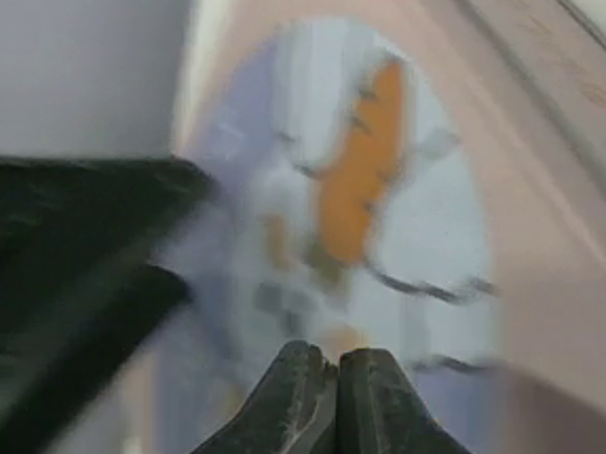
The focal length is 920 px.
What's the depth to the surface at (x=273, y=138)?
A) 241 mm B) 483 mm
A
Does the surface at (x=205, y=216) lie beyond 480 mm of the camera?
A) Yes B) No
B
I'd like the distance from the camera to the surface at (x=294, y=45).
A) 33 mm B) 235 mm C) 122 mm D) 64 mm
B
